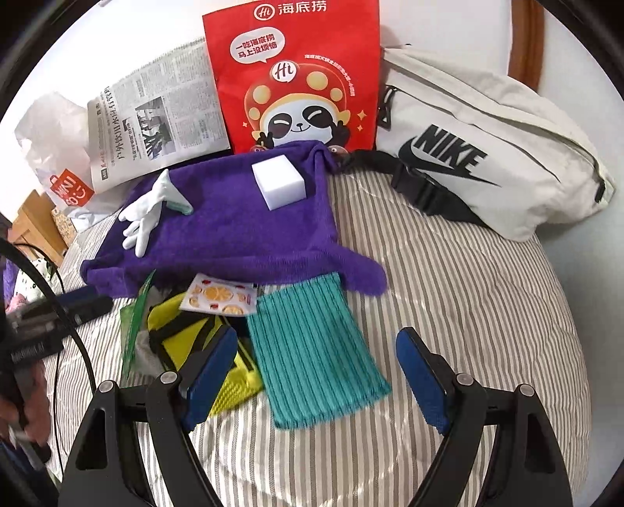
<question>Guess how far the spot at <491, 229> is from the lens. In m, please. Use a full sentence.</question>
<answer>The spot at <491, 229> has a depth from the camera of 0.27 metres.</answer>
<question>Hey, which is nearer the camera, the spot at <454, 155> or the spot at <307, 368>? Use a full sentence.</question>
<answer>Between the spot at <454, 155> and the spot at <307, 368>, the one closer to the camera is the spot at <307, 368>.</answer>
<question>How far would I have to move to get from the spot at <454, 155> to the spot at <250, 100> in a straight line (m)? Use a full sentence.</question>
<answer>Between the spot at <454, 155> and the spot at <250, 100>, the distance is 0.29 metres.</answer>
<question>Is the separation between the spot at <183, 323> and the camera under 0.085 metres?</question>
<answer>No.</answer>
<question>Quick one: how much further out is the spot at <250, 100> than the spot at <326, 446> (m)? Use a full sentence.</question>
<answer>The front-to-back separation from the spot at <326, 446> back to the spot at <250, 100> is 0.13 metres.</answer>
